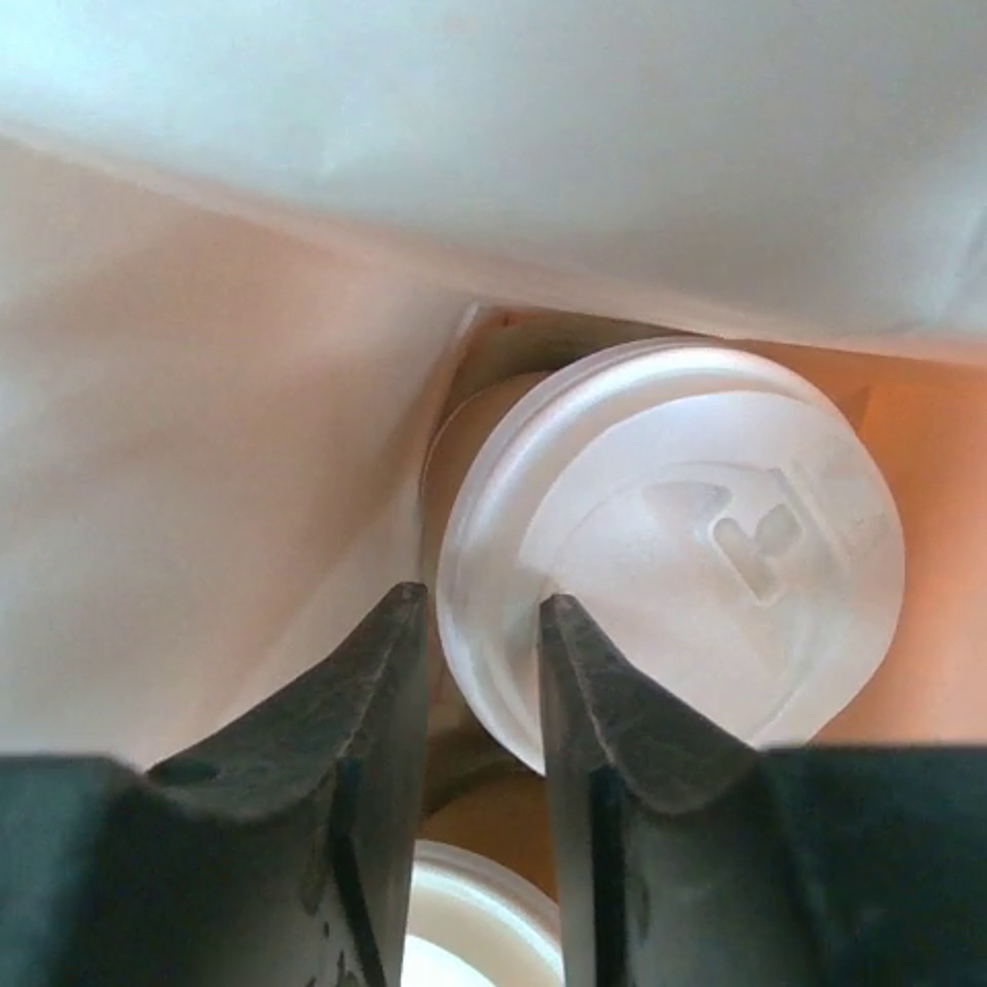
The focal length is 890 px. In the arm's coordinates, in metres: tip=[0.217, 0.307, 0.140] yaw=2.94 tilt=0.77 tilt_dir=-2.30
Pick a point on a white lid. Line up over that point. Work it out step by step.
White lid: at (675, 494)
Spot straight below the gripper: (481, 612)
Error right in the picture ≈ 0.034 m
Error up in the picture ≈ 0.018 m
Picture right, in the arm's axes = (cos(yaw), sin(yaw)) = (cos(2.94), sin(2.94)) = (-0.980, 0.200)
Picture up, in the arm's axes = (-sin(yaw), cos(yaw)) = (-0.200, -0.980)
Move = error right · picture right + error up · picture up = 0.034 · (-0.980, 0.200) + 0.018 · (-0.200, -0.980) = (-0.037, -0.011) m
Target = tip + move = (0.217, 0.307) + (-0.037, -0.011) = (0.180, 0.296) m
Length of the move = √((-0.037)² + (-0.011)²) = 0.039 m
Lined up before the move (within 0.02 m)? 0.039 ≥ 0.02, so no
